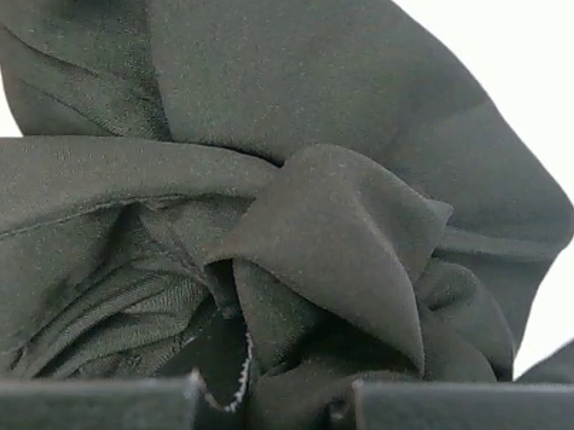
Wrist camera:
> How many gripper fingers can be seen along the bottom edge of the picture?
Two gripper fingers can be seen.
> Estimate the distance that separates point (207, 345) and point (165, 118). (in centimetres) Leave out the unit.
7.6
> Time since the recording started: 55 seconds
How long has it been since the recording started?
It has been 55 seconds since the recording started.
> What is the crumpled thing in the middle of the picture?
A piece of dark fabric
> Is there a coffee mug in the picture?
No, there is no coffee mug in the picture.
